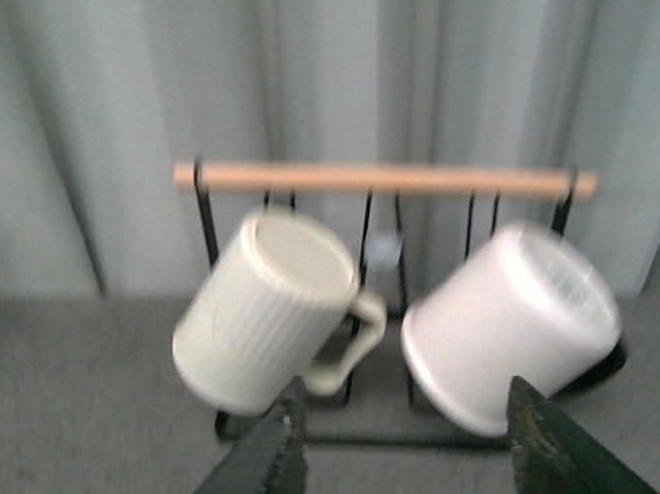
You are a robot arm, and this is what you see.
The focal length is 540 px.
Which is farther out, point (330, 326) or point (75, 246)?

point (75, 246)

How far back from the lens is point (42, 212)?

46.6 centimeters

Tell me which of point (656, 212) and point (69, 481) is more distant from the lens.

point (656, 212)

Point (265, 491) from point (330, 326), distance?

22.7 centimeters

